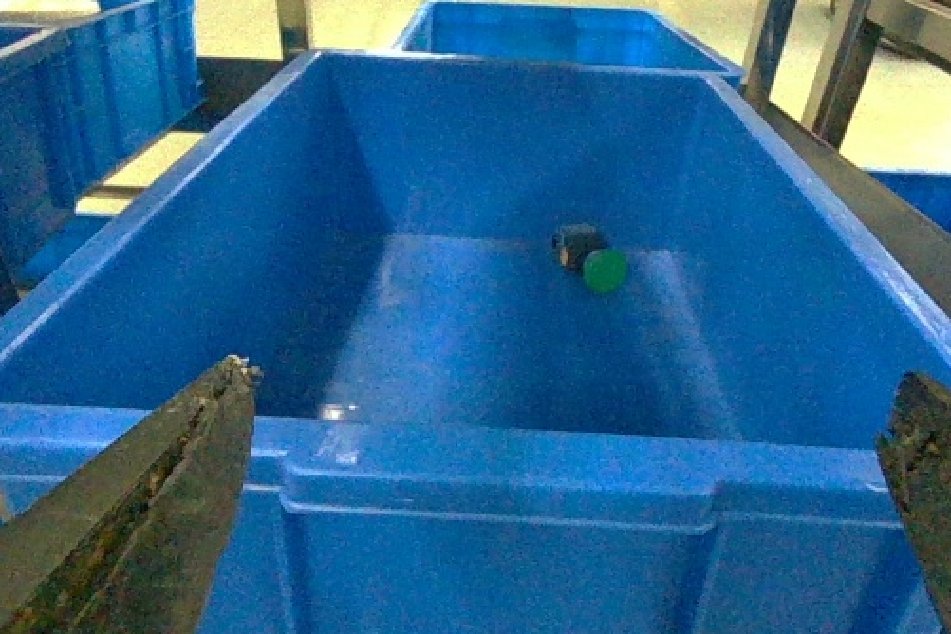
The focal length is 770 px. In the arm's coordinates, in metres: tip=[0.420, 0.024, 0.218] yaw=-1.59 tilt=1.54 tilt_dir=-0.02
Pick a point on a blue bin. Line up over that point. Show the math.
Blue bin: pixel (559, 467)
Spot straight below the gripper: below the picture
Error right in the picture ≈ 0.011 m
Error up in the picture ≈ 0.071 m
Picture right, in the arm's axes = (cos(yaw), sin(yaw)) = (cos(-1.59), sin(-1.59)) = (-0.019, -1.000)
Picture up, in the arm's axes = (-sin(yaw), cos(yaw)) = (1.000, -0.019)
Move = error right × picture right + error up × picture up = 0.011 × (-0.019, -1.000) + 0.071 × (1.000, -0.019) = (0.071, -0.012) m
Goal = tip + move = (0.420, 0.024) + (0.071, -0.012) = (0.491, 0.012) m
Distance to move = √(0.071² + (-0.012)²) = 0.072 m
Lined up before the move (within 0.02 m)? 0.072 ≥ 0.02, so no
